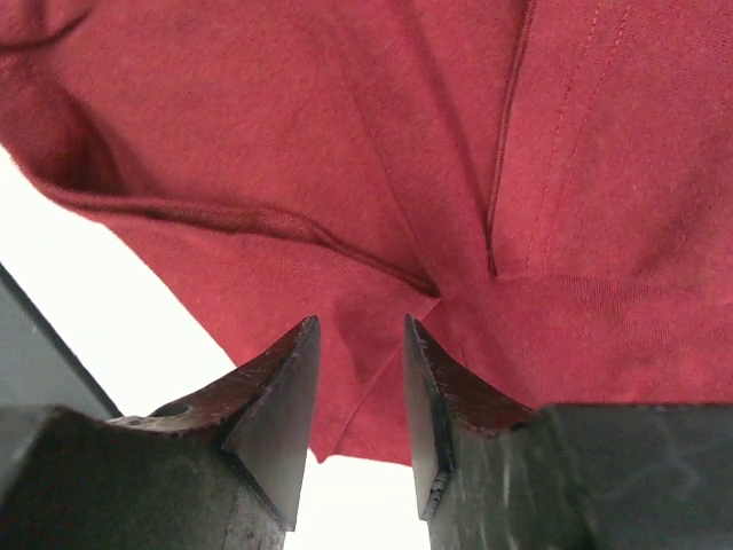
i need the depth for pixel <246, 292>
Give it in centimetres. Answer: approximately 17.1 cm
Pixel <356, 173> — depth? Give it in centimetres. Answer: approximately 14.4 cm
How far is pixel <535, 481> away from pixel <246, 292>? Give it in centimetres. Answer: approximately 14.8 cm
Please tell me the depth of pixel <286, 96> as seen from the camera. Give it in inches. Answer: approximately 5.3 in
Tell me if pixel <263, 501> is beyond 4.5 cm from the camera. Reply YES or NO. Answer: YES
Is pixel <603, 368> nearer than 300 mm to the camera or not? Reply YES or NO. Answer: YES
